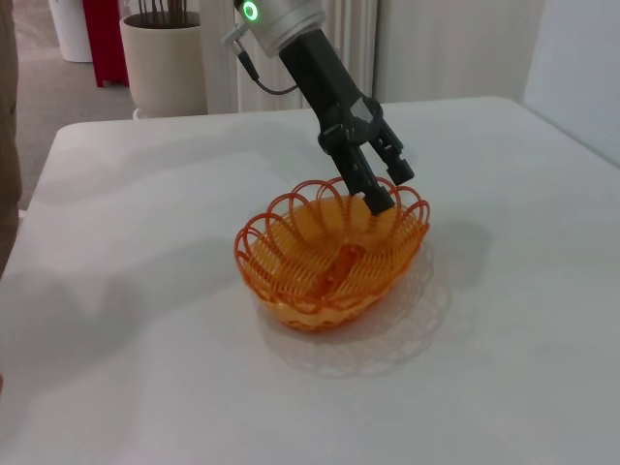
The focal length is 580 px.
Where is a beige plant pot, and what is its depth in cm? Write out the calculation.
Pixel: (166, 57)
Opposite edges: (128, 68), (202, 61)
Size in the image = sqrt((202 - 128)**2 + (68 - 61)**2) = 74 px
Real size ~ 22.4 cm
Depth = focal length * real size / size in the image = 580 * 22.4 / 74 = 175.6 cm
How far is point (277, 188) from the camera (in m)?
0.568
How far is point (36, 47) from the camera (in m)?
2.826
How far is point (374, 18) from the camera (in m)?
1.497
